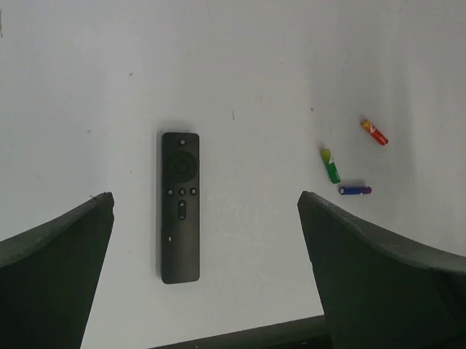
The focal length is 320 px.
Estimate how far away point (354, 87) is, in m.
0.41
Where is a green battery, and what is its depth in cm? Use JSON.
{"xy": [326, 156], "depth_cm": 38.5}
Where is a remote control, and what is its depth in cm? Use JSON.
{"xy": [179, 147], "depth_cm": 32.2}
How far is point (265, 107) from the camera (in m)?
0.37
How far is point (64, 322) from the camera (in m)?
0.10
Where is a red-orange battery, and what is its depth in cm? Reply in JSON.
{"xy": [366, 125], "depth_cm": 40.6}
